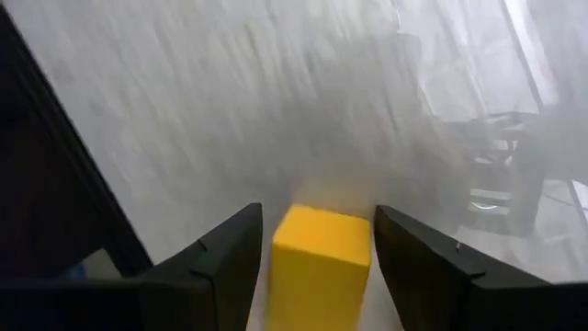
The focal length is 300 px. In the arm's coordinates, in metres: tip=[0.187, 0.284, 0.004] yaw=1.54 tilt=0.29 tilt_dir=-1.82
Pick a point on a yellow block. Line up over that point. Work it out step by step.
Yellow block: pixel (321, 262)
Going straight down, the gripper lands at: (323, 218)
Gap right in the image ≈ 0.004 m
Gap up in the image ≈ -0.003 m
Image right, in the arm's axes = (cos(yaw), sin(yaw)) = (cos(1.54), sin(1.54)) = (0.031, 1.000)
Image up, in the arm's axes = (-sin(yaw), cos(yaw)) = (-1.000, 0.031)
Move = gap right * image right + gap up * image up = 0.004 * (0.031, 1.000) + (-0.003) * (-1.000, 0.031) = (0.003, 0.004) m
New position = tip + move = (0.187, 0.284) + (0.003, 0.004) = (0.190, 0.288) m
Length of the move = sqrt(0.003^2 + 0.004^2) = 0.005 m
Lined up before the move (within 0.02 m)? 0.005 < 0.02, so yes
